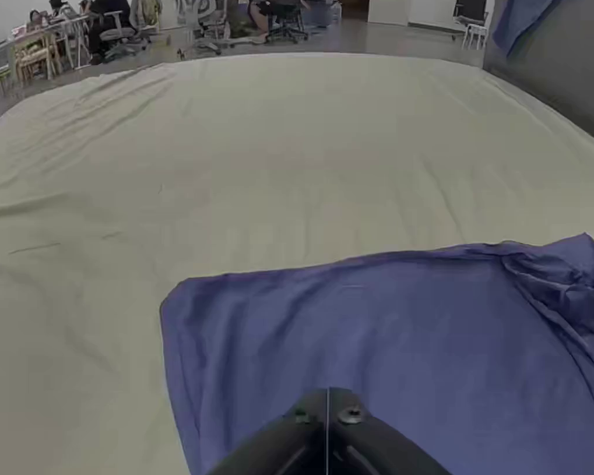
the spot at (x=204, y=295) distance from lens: 315 mm
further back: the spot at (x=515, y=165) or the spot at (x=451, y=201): The spot at (x=515, y=165)
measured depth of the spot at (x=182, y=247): 370 mm
